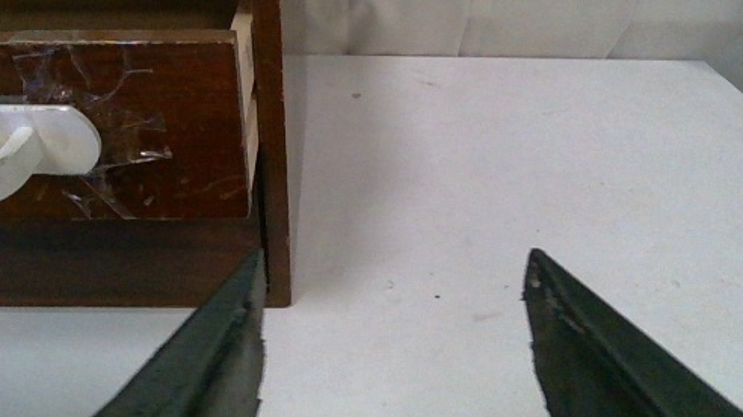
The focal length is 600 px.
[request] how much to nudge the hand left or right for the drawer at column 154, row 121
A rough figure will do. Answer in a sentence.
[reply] Seen from the wrist camera, the drawer at column 154, row 121 is offset from the fingertips by 7 cm to the left.
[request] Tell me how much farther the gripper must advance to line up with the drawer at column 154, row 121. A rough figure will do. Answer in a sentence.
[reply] Looking down the gripper's axis, the fingertips are behind the drawer at column 154, row 121 by 12 cm.
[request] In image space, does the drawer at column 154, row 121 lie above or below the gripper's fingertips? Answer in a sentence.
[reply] In the photo, the drawer at column 154, row 121 is above the gripper's fingertips.
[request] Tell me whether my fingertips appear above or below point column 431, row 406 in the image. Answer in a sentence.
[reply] In the image, the fingertips are above point column 431, row 406.
